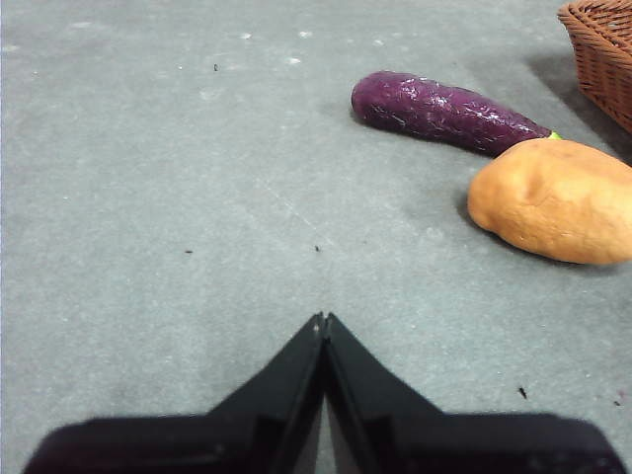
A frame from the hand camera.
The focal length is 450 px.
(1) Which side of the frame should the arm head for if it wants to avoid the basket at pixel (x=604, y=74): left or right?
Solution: left
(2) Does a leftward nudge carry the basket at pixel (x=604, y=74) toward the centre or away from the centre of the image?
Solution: toward the centre
